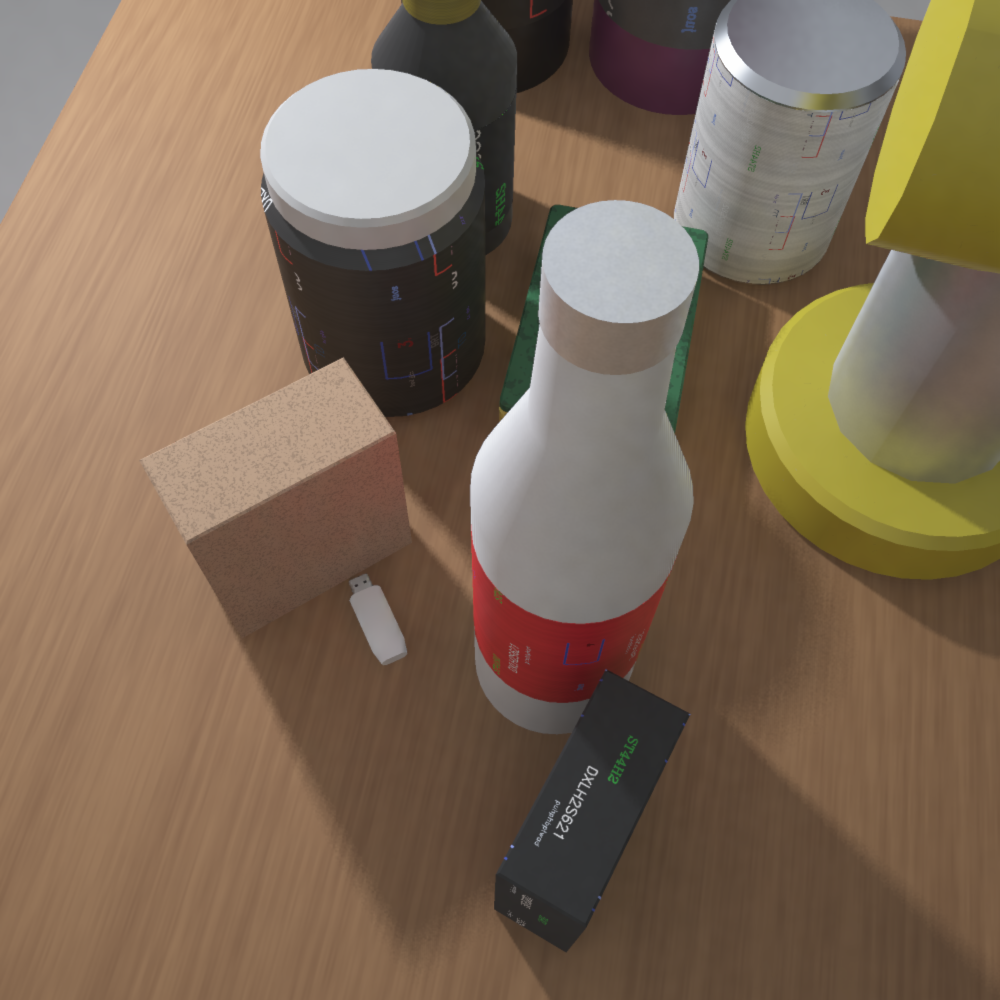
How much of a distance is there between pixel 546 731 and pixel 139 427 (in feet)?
0.71

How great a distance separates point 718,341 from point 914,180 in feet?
0.67

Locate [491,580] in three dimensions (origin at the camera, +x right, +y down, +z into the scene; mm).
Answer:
(-2, 23, 298)

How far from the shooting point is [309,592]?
0.41 metres

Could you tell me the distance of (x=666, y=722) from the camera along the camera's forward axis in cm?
31.3

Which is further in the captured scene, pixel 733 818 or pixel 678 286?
pixel 733 818

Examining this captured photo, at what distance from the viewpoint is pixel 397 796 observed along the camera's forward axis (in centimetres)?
38.4

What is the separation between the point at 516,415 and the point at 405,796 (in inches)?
7.18

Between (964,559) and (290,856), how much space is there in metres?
0.27

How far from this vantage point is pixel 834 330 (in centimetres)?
43.8

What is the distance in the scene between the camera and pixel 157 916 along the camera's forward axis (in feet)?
1.20

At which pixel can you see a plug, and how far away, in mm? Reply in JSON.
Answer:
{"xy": [377, 620], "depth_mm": 407}

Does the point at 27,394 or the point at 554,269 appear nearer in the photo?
the point at 554,269

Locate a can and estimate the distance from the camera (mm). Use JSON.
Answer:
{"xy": [785, 130], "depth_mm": 408}

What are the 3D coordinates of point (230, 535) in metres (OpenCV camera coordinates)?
(-0.087, 0.012, 0.345)

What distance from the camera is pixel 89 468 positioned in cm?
44.4

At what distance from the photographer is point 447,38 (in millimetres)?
402

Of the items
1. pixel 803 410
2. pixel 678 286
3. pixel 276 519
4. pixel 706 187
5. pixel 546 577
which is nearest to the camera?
pixel 678 286

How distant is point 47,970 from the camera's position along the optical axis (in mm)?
356
